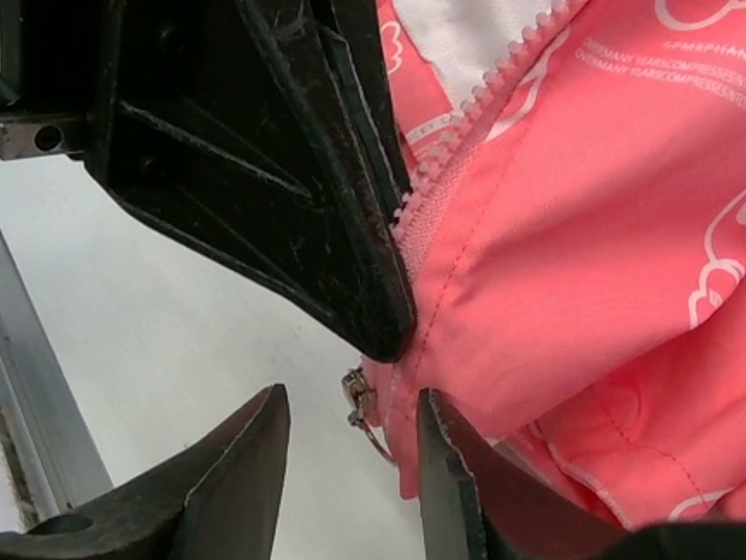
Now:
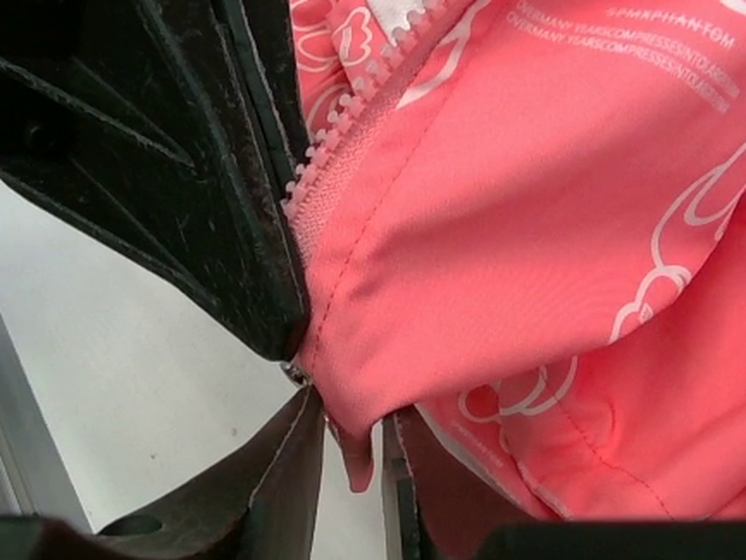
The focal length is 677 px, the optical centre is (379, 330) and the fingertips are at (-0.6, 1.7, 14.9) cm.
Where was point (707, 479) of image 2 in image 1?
[731, 452]
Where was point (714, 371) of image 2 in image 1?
[735, 356]
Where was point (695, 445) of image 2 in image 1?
[718, 422]
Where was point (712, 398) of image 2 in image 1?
[734, 381]
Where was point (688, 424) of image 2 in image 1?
[711, 404]
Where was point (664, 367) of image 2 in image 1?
[687, 355]
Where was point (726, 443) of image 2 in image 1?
out of view
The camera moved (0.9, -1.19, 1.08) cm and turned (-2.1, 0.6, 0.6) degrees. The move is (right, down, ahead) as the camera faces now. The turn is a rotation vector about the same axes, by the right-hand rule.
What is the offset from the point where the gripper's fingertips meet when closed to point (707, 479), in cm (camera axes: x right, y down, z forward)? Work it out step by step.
In image 1: (731, 452)
Lens distortion: small
Without the rotation = (731, 452) rotated by (2.1, -0.6, -0.6) degrees = (721, 422)
Shift in y = 422 - 479 = -57 px
Pixels from centre = 422 - 330 = 92 px
Depth = (focal length · move down - pixels from centre · move ahead) / shift = (677 · (-1.19) - 92 · 1.08) / (-57) = (-805.63 - 99.36) / (-57) = -904.99 / (-57) = 15.9 cm
Right of the camera = (x - centre x) · depth / focal length = (707 - 379) · 15.9 / 677 = 7.7 cm
Down from the camera = (y - centre y) · depth / focal length = (479 - 330) · 15.9 / 677 = 3.5 cm
From the fingertips = (right, down, depth) - fingertips = (7.7, 3.5, 15.9) - (-0.6, 1.7, 14.9) = (8.3, 1.8, 1.0) cm
Between the fingers? no
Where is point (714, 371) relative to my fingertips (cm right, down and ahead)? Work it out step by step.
In image 1: (735, 356)
Lens distortion: small
Without the rotation = (735, 356) rotated by (2.1, -0.6, -0.6) degrees = (726, 327)
Shift in y = 327 - 371 = -44 px
Pixels from centre = 327 - 330 = -3 px
Depth = (focal length · move down - pixels from centre · move ahead) / shift = (677 · (-1.19) - (-3) · 1.08) / (-44) = (-805.63 - (-3.24)) / (-44) = -802.39 / (-44) = 18.2 cm
Right of the camera = (x - centre x) · depth / focal length = (714 - 379) · 18.2 / 677 = 9.0 cm
Down from the camera = (y - centre y) · depth / focal length = (371 - 330) · 18.2 / 677 = 1.1 cm
From the fingertips = (right, down, depth) - fingertips = (9.0, 1.1, 18.2) - (-0.6, 1.7, 14.9) = (9.6, -0.6, 3.3) cm
Between the fingers? no
